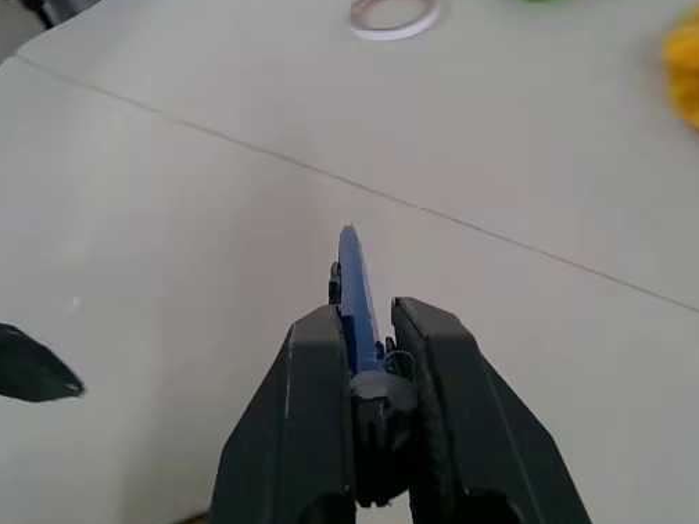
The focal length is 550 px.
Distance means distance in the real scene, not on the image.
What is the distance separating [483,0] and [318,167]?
236 mm

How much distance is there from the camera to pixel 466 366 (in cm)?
7.2

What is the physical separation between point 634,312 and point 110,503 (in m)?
0.294

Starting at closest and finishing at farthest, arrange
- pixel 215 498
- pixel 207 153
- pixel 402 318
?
pixel 215 498
pixel 402 318
pixel 207 153

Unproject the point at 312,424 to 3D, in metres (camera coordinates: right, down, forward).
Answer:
(-0.004, 0.019, 0.062)

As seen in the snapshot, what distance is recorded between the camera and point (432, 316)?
0.087 meters

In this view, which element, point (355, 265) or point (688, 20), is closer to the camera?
point (355, 265)

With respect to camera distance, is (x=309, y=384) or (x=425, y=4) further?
(x=425, y=4)

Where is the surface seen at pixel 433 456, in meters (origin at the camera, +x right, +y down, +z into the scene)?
(0.010, 0.023, 0.063)

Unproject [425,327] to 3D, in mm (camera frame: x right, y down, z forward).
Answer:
(11, 10, 81)

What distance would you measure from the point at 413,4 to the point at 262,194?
25.7 cm

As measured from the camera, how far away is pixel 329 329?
0.272ft

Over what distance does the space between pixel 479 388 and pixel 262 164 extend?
0.381 m

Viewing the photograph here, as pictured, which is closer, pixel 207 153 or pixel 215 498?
pixel 215 498

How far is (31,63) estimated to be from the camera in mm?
647

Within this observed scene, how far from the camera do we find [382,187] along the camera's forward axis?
38.4 cm

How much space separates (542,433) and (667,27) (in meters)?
0.462

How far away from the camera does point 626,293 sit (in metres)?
0.295

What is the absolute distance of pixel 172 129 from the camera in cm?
48.7

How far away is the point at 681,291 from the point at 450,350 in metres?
0.268

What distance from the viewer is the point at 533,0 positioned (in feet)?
1.570

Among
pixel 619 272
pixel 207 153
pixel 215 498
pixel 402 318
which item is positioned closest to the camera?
pixel 215 498

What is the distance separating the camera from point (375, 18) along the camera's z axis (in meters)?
0.519
